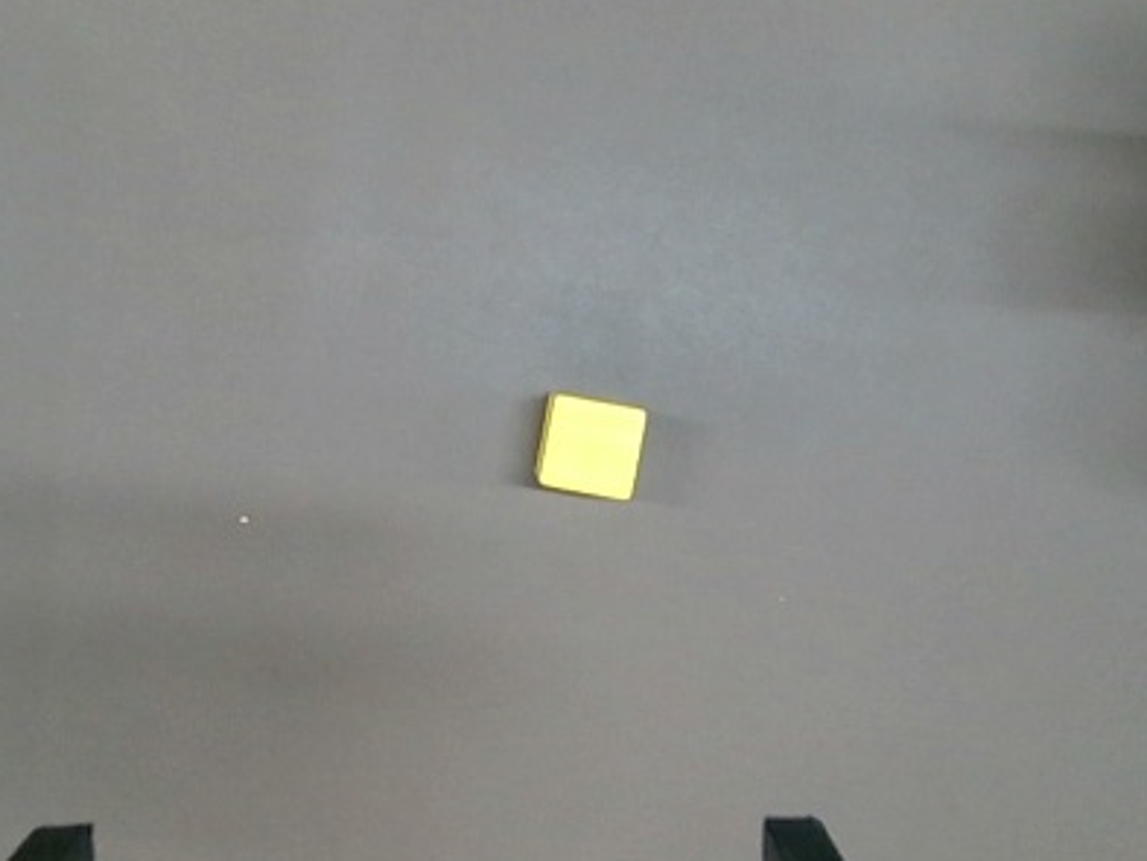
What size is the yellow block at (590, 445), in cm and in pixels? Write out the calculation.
Actual span ≈ 5.1 cm
Edge pixels: (581, 494), (599, 399)
Apparent span = √((599 − 581)² + (494 − 399)²) = 97 px
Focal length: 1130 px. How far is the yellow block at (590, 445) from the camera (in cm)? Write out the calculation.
Depth = focal length × actual span ÷ apparent span = 1130 × 5.1 ÷ 97 = 59.4 cm
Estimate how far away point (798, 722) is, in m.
0.656
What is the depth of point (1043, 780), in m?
0.661
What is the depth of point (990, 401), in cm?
64.7
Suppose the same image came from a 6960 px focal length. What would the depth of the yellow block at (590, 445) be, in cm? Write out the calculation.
Depth = focal length × actual span ÷ apparent span = 6960 × 5.1 ÷ 97 = 365.9 cm
